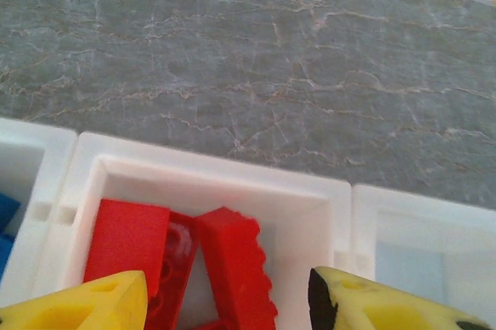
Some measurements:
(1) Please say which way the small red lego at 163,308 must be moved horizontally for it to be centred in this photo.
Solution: right
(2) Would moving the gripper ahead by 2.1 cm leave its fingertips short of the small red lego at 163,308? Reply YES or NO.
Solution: YES
